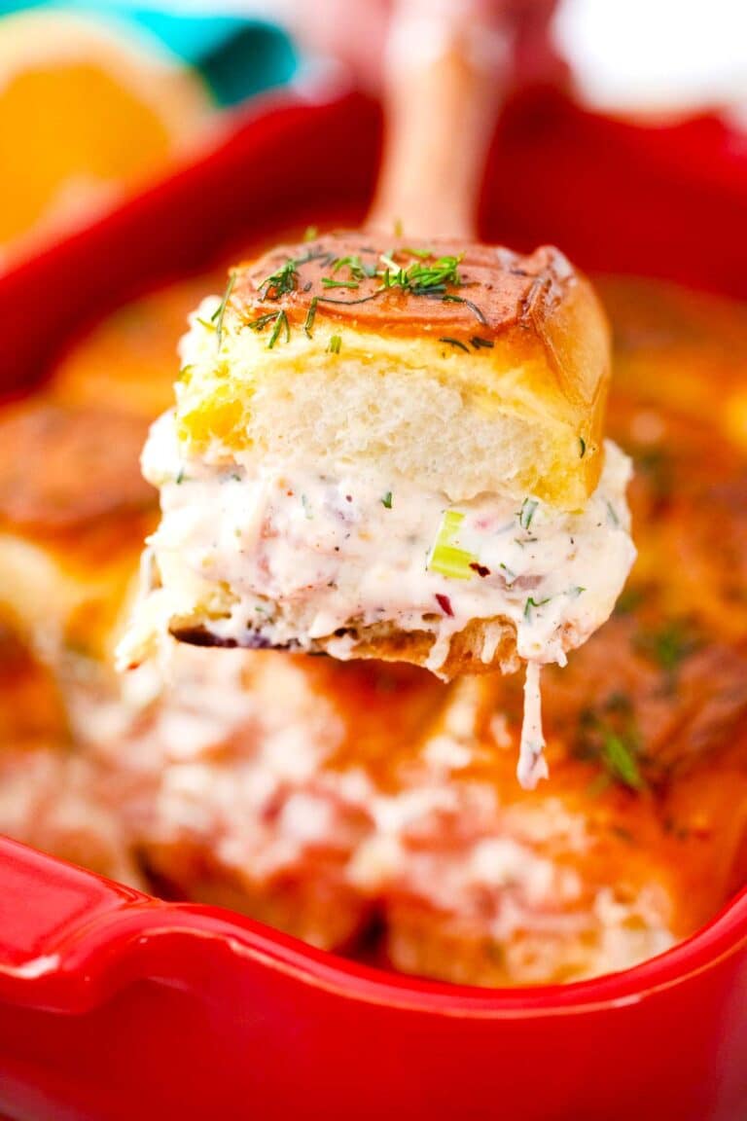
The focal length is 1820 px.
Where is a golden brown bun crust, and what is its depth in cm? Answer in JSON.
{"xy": [456, 316], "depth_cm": 24.7}
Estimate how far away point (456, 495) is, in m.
0.252
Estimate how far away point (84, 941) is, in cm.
24.0
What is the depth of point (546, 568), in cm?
25.2
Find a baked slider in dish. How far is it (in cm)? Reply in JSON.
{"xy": [391, 462], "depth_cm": 25.3}
